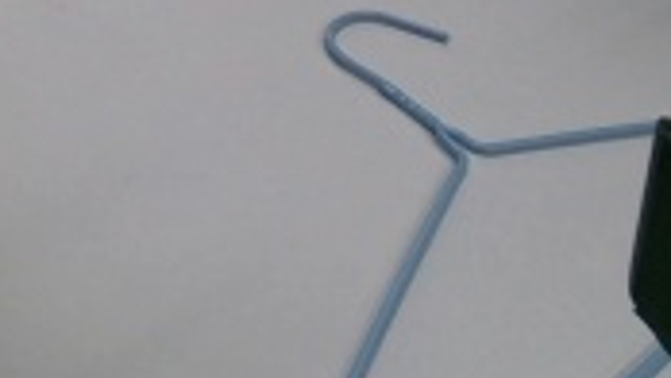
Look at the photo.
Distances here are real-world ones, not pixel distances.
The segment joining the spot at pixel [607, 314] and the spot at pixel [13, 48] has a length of 10.2 inches.
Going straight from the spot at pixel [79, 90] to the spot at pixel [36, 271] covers 3.8 inches.
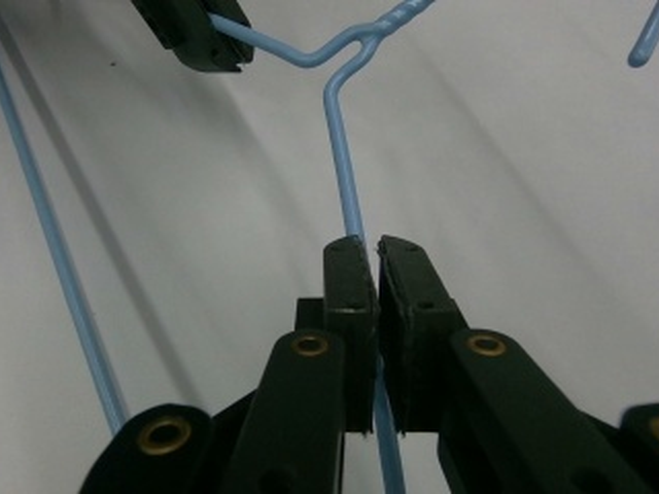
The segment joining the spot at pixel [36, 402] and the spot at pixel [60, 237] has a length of 2.2 inches.
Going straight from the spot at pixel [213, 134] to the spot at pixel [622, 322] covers 6.8 inches.
